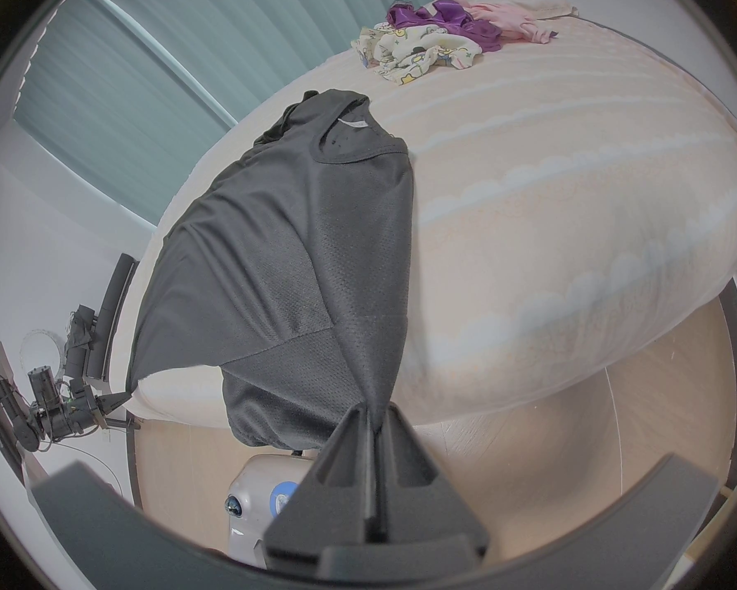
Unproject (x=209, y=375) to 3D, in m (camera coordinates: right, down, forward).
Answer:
(-0.144, 0.074, 0.160)

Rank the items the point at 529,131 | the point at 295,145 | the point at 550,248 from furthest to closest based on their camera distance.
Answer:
the point at 295,145
the point at 529,131
the point at 550,248

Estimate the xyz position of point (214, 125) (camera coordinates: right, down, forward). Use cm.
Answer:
(-114.5, -125.1, 110.1)

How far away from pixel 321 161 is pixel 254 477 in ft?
1.65

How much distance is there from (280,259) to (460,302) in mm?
123

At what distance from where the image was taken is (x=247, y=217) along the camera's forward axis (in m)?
0.18

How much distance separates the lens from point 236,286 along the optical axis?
5.99 inches

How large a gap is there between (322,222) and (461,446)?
0.53 m

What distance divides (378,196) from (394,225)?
30mm

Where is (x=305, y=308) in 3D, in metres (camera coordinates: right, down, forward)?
(-0.039, 0.008, 0.129)

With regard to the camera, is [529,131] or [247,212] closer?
[529,131]

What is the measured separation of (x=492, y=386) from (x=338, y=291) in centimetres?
9.5

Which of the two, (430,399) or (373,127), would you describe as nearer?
(430,399)

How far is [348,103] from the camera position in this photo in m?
0.23

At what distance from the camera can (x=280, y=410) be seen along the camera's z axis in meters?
0.12

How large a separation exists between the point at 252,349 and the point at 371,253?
104mm

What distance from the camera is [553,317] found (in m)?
0.08

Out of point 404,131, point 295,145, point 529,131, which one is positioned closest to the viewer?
point 529,131

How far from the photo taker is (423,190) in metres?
0.13

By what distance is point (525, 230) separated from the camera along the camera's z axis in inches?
3.78

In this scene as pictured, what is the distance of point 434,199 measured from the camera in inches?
4.97

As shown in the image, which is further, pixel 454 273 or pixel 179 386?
pixel 179 386

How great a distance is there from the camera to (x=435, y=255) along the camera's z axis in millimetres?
114
